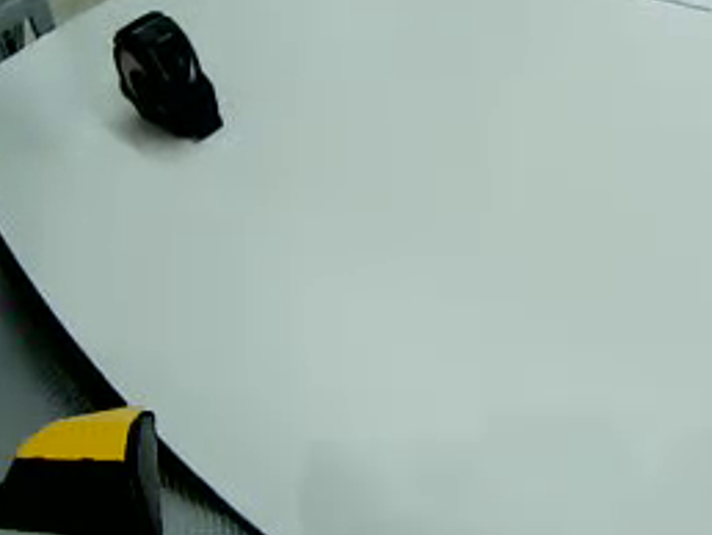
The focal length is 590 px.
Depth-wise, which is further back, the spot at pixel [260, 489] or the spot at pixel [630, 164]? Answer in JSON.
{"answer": "spot at pixel [630, 164]"}
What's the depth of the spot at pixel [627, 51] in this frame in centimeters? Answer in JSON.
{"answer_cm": 42.8}
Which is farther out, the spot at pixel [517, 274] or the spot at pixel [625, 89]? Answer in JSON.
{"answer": "spot at pixel [625, 89]"}
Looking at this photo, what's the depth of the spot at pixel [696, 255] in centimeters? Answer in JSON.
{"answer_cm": 27.8}
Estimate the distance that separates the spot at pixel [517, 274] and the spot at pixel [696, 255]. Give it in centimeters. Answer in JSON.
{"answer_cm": 10.1}
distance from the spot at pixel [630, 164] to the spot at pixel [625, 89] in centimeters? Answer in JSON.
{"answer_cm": 9.4}
